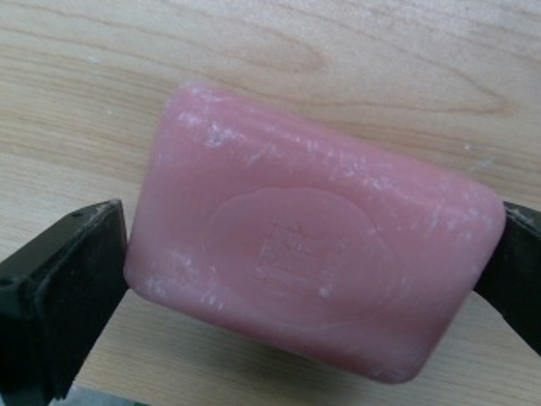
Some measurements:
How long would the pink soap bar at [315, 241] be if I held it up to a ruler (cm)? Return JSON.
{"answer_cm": 6.7}
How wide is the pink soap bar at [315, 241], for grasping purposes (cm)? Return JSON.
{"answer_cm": 4.6}
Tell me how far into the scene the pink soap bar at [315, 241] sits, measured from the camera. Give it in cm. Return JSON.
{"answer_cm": 7.0}
